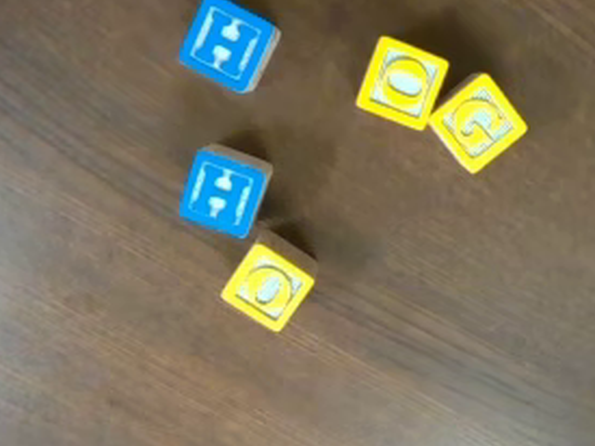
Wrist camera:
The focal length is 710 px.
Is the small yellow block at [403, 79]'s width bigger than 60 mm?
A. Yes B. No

B. No

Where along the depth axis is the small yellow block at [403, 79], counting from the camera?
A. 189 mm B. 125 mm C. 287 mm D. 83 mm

C. 287 mm

